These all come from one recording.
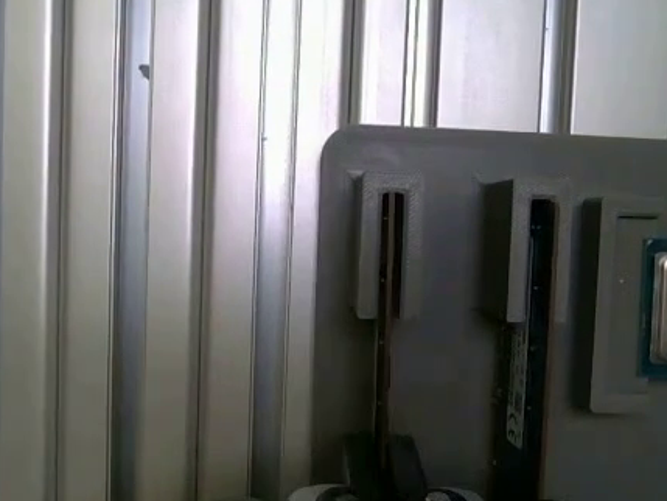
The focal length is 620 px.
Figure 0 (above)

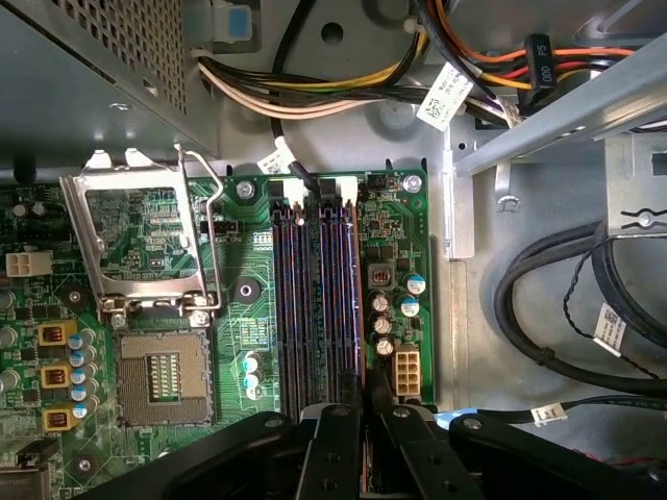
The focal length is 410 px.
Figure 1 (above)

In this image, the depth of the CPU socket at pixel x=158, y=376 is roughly 179 millimeters.
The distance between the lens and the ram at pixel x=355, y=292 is 170 millimeters.
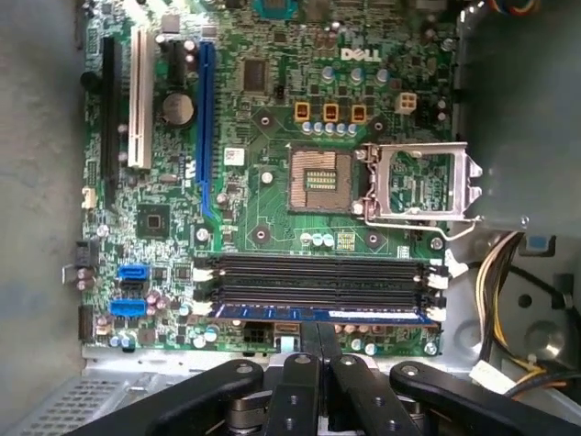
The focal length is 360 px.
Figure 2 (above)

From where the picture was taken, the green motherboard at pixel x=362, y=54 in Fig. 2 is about 238 millimeters away.
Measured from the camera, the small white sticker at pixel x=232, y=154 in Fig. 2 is 240 millimeters away.
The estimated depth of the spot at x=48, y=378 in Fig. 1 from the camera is 172 millimeters.
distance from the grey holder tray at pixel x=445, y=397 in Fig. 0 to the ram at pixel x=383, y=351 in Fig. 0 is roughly 25 millimeters
